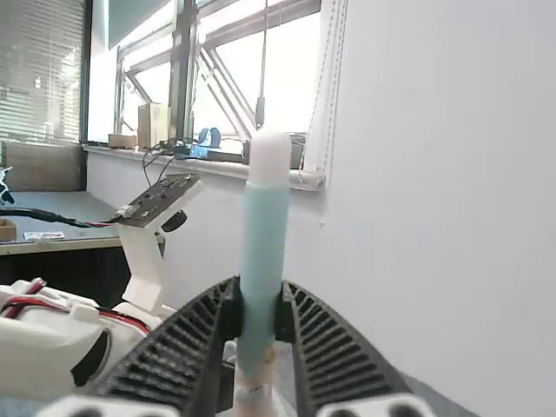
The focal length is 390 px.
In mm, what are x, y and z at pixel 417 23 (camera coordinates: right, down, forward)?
(204, -290, 616)

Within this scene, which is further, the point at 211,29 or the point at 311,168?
the point at 211,29

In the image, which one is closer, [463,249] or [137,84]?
[463,249]

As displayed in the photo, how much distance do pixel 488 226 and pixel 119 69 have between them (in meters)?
2.461

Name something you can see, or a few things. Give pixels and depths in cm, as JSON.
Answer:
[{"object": "upright pen", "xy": [265, 216], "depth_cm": 11.0}]

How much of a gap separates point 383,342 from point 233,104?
1007 mm

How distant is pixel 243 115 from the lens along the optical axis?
4.348 ft

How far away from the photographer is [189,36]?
1644 mm

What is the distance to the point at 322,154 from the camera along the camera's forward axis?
0.776m

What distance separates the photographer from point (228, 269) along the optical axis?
42.21 inches

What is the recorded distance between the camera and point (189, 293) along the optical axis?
1.273 m

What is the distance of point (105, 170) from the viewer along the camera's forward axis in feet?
7.136

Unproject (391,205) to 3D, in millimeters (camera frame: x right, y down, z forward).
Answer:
(173, -6, 648)

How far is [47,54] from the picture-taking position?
239.3cm

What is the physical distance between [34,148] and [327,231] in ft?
7.785

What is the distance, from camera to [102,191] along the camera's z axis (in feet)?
7.221

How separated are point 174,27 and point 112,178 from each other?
0.828 meters

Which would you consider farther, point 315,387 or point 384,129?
point 384,129
